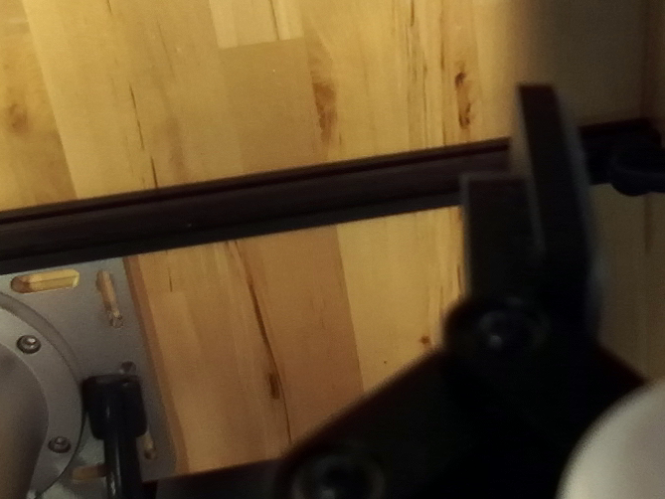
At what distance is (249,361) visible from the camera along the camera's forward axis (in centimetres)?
49.9

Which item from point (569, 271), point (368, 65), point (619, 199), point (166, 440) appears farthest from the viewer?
point (166, 440)

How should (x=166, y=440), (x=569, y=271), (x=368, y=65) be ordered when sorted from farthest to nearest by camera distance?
(x=166, y=440) → (x=368, y=65) → (x=569, y=271)

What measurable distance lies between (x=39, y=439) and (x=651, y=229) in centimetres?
28.2

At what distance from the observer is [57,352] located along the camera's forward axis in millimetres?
490

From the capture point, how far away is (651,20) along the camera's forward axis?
1.392 feet

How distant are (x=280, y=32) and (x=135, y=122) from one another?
0.071m

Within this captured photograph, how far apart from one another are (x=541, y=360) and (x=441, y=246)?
374 mm

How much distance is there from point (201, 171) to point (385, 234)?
0.084 metres

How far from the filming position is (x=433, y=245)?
1.544 feet

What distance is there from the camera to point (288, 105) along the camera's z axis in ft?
1.442

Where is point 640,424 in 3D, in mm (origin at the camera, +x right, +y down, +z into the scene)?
(22, 13, 75)

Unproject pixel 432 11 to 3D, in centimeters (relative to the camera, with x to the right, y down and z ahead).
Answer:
(4.1, -9.7, 42.2)

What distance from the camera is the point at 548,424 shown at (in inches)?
3.65

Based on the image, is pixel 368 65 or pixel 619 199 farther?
pixel 619 199

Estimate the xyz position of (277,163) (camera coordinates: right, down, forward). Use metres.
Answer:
(-0.023, -0.037, 0.453)

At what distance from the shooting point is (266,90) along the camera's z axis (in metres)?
0.436

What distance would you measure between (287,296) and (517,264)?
367mm

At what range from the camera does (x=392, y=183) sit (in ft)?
1.462

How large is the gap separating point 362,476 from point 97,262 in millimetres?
381

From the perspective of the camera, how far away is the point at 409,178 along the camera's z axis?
1.467 ft

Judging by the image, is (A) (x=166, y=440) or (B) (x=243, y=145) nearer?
(B) (x=243, y=145)

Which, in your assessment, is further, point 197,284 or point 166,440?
point 166,440
